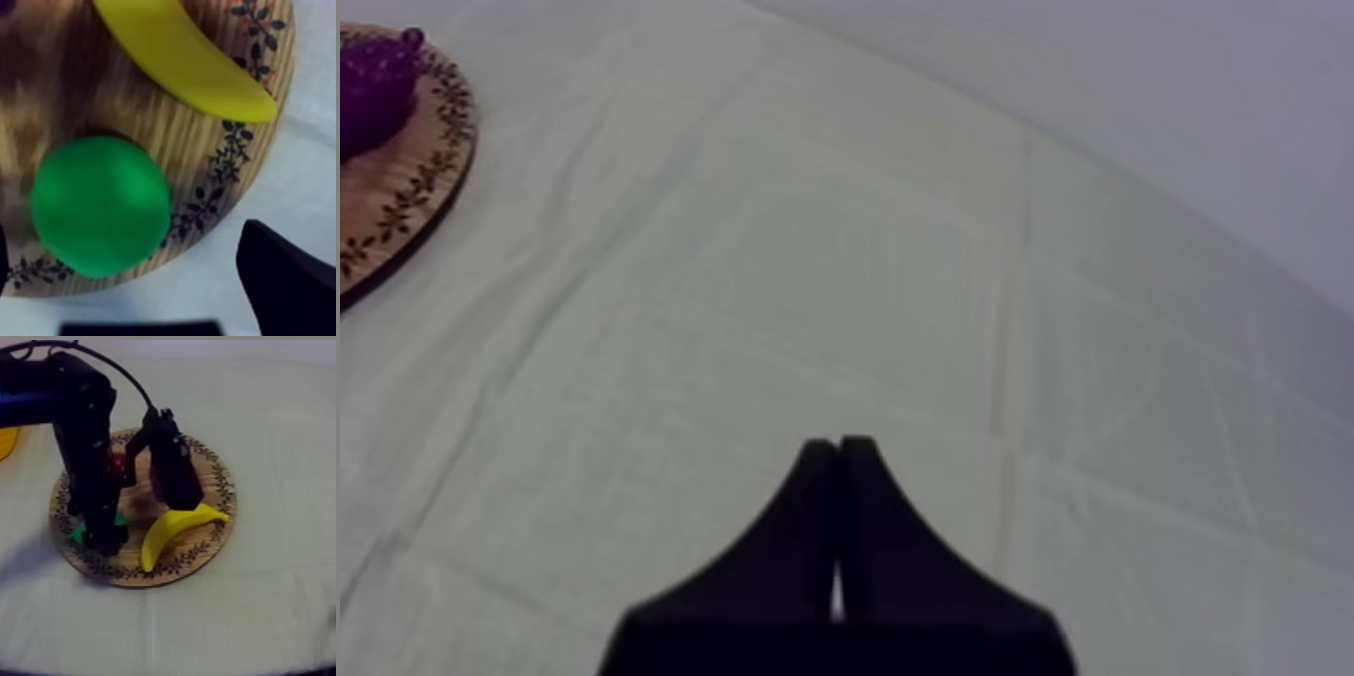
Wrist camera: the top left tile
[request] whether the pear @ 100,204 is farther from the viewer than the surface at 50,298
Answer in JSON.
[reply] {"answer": false}
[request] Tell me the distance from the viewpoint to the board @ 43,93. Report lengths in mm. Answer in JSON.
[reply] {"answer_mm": 178}
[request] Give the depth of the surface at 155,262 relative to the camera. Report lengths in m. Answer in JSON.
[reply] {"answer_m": 0.228}
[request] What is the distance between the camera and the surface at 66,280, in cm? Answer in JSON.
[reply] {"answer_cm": 22.6}
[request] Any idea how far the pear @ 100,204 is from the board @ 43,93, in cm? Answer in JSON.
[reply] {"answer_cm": 7.5}
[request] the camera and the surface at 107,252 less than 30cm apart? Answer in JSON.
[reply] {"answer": true}
